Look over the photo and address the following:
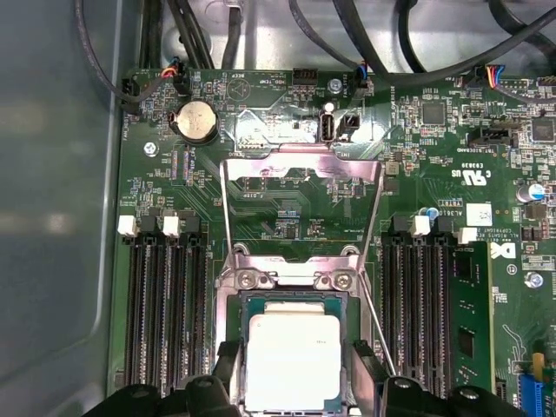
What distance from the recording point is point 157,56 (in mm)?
198

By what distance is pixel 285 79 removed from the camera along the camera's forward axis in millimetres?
181

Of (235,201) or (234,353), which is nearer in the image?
(234,353)

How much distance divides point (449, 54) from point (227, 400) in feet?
0.686

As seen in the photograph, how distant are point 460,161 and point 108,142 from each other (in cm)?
17.9

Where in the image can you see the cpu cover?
[300, 166]

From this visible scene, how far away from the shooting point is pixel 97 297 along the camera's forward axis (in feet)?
0.531

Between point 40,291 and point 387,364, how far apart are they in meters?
0.151

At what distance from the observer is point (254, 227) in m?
0.174

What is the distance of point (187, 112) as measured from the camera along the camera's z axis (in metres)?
0.173

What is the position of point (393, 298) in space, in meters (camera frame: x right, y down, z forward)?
(0.057, 0.042, 0.168)

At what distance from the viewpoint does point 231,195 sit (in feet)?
0.575

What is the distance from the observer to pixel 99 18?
0.519 ft

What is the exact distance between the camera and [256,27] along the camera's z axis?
19.9 centimetres

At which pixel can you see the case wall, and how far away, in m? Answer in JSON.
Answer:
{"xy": [52, 218], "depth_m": 0.128}

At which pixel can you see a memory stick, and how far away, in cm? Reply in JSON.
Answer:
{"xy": [469, 322], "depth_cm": 15.0}

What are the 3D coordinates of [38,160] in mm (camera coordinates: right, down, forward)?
(-84, -18, 120)

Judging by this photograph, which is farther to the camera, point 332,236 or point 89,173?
point 332,236

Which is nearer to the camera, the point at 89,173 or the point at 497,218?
the point at 89,173

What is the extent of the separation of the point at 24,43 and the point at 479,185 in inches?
8.00
